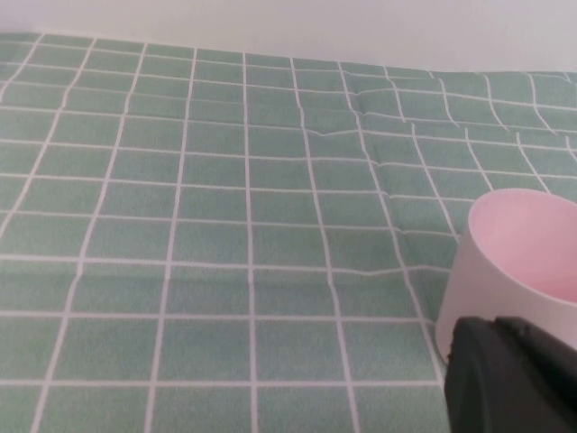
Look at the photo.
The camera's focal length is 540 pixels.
Question: Point to the pink cup.
Answer: (x=518, y=262)

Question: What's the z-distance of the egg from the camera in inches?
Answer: I can't spot any egg.

